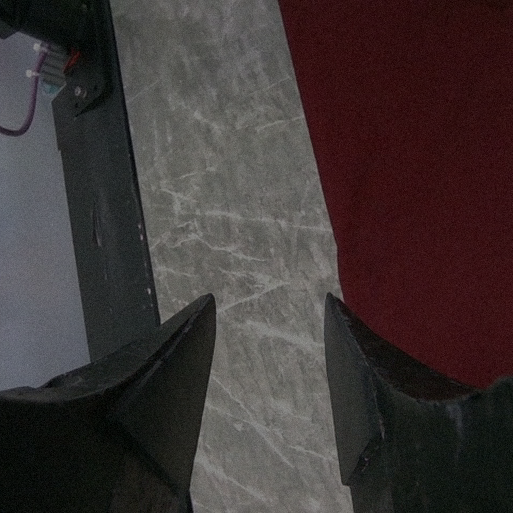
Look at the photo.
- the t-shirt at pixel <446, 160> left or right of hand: Right
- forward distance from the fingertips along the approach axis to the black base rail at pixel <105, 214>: 22.7 cm
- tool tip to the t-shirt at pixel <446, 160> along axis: 10.8 cm
